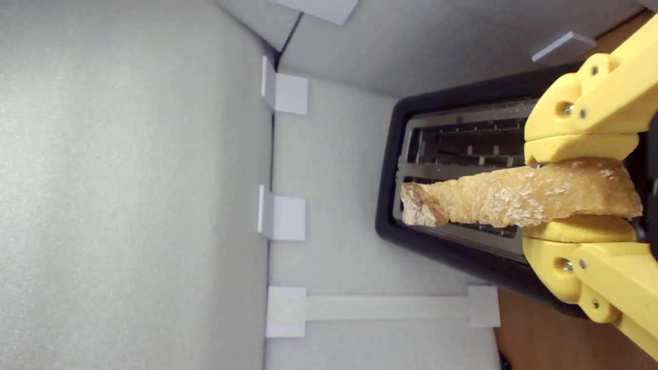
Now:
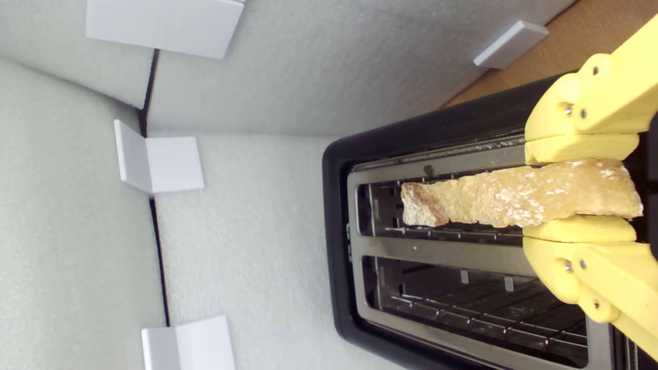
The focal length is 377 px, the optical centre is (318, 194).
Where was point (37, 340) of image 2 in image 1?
[216, 166]
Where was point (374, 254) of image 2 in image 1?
[413, 175]
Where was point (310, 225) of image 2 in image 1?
[373, 159]
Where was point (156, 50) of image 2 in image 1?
[301, 13]
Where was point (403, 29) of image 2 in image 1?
[475, 23]
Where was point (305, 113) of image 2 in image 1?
[389, 75]
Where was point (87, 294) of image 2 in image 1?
[239, 154]
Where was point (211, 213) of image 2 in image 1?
[308, 132]
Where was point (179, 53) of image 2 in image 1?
[315, 17]
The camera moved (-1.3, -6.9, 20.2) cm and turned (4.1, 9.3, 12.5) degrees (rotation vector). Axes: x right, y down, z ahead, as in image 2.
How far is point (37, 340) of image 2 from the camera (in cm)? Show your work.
Same point in image 1: (216, 166)
Lens distortion: small
Without the rotation = (216, 166) rotated by (-4.1, -9.3, -12.5) degrees = (146, 223)
Disparity in y = 223 − 340 = -117 px
Pixels from centre = 223 − 194 = 29 px
Depth = (focal length × move down − pixels from centre × move ahead) / disparity = (377 × (-6.9) − 29 × 20.2) / (-117) = (-2601.3 − 585.8) / (-117) = -3187.1 / (-117) = 27.2 cm
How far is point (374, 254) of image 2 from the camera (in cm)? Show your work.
Same point in image 1: (413, 175)
Lens distortion: small
Without the rotation = (413, 175) rotated by (-4.1, -9.3, -12.5) degrees = (347, 189)
Disparity in y = 189 − 254 = -65 px
Pixels from centre = 189 − 194 = -5 px
Depth = (focal length × move down − pixels from centre × move ahead) / disparity = (377 × (-6.9) − (-5) × 20.2) / (-65) = (-2601.3 − (-101)) / (-65) = -2500.3 / (-65) = 38.5 cm
